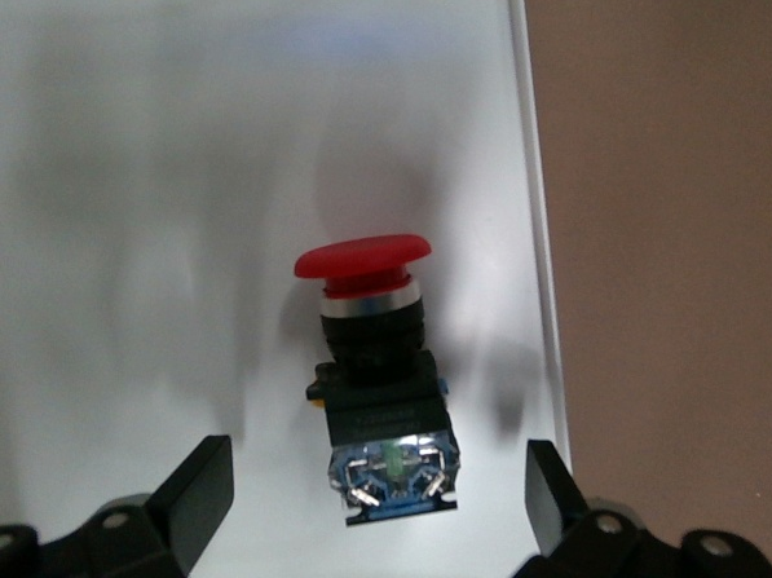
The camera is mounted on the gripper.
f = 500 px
| lateral gap to the red cap | Left 4 millimeters. |
| end effector tip to the button distance | 37 millimeters. |
| the red cap offset above or below gripper aim (wrist camera) | Up 65 millimeters. |
